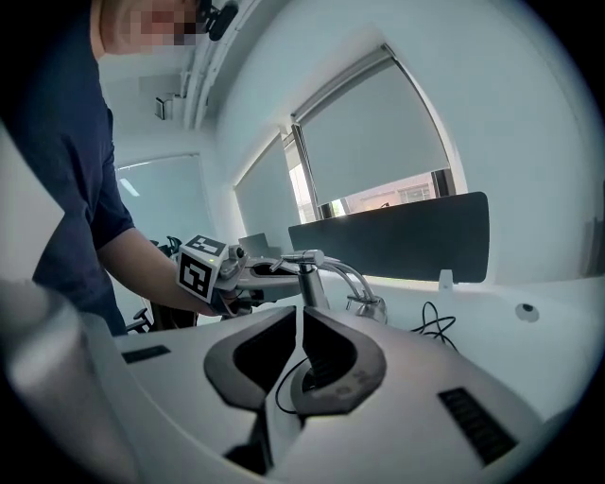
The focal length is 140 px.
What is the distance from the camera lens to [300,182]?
40.54 inches

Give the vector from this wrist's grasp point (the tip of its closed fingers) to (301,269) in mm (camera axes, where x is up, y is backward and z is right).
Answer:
(22, -37, 6)

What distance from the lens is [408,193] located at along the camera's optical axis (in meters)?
0.79

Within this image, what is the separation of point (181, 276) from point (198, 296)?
3.8 centimetres

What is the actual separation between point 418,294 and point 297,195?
939 mm

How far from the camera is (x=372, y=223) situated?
449mm

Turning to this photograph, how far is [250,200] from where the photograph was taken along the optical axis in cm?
159.8

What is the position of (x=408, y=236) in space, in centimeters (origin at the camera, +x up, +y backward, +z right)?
(0.6, -37.0, 32.0)

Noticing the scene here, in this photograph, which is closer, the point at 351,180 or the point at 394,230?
the point at 394,230

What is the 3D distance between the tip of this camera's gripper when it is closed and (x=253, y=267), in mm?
140

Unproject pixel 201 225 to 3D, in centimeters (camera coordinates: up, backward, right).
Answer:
(18.7, -173.2, -138.5)

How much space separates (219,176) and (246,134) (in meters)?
1.01

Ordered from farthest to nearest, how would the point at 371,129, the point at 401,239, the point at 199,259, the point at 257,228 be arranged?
the point at 257,228 > the point at 371,129 > the point at 401,239 > the point at 199,259

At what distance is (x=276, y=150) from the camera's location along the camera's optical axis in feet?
3.41

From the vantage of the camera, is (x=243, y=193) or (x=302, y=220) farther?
(x=243, y=193)

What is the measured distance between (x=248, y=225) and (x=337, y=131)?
1.56 m

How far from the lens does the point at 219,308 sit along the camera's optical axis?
0.18 meters

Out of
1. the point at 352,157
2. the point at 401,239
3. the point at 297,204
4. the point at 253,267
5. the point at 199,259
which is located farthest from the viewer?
the point at 297,204

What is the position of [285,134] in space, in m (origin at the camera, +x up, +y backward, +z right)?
(0.836, -0.991, -0.137)

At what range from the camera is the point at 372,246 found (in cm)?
47.3

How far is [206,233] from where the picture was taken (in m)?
1.76

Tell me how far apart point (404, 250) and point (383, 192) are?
2.252 ft

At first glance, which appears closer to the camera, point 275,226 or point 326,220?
point 326,220

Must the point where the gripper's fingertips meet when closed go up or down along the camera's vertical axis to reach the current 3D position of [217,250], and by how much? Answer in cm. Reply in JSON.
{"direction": "up", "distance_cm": 3.6}

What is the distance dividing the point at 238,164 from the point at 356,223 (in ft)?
4.73

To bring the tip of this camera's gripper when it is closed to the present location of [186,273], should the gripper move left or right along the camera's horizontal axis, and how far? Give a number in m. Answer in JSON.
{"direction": "left", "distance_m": 0.157}

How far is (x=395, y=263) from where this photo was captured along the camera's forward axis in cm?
42.6
